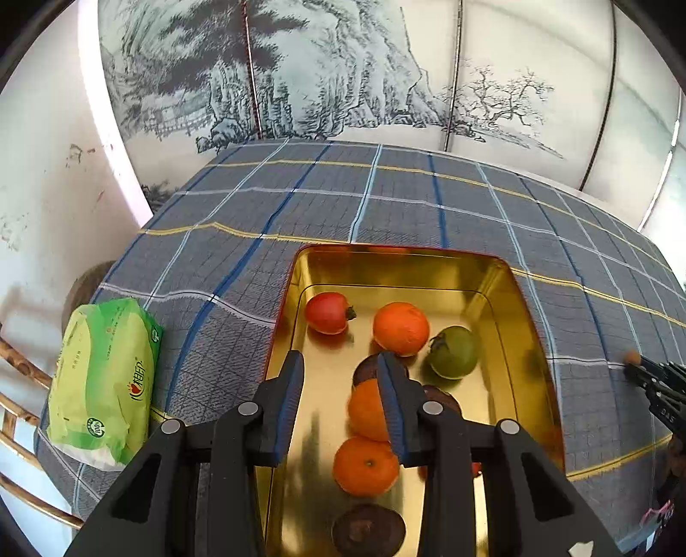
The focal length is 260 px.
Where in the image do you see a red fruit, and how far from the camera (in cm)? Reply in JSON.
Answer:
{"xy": [327, 312], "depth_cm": 18.8}

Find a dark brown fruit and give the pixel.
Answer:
(368, 529)

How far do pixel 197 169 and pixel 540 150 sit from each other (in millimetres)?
1012

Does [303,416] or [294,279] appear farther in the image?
[294,279]

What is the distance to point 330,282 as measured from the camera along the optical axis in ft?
0.745

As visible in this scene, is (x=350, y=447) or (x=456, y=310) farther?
(x=456, y=310)

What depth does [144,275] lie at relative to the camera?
0.830 feet

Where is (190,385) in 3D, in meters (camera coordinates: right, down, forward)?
(-0.102, 0.064, 0.150)

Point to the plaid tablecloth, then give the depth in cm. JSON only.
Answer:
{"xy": [386, 205], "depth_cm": 32.9}

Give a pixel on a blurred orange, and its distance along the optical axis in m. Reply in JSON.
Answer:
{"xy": [367, 411], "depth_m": 0.129}

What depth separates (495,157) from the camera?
1.869 ft

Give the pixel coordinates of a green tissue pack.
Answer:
[102,381]

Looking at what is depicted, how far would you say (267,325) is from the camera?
0.694ft

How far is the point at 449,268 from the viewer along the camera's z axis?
211 millimetres

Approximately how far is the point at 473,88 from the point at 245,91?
56.8 centimetres

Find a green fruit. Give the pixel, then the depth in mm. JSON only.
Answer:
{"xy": [454, 351], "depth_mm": 162}

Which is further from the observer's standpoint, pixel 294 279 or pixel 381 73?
pixel 381 73

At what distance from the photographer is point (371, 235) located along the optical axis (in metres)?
0.287

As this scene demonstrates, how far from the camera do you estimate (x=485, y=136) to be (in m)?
0.538

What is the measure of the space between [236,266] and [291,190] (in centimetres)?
16.6

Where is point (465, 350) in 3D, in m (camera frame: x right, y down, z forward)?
(0.085, 0.040, 0.163)

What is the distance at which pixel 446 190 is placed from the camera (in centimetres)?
36.4

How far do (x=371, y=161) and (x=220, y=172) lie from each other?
28.4 cm
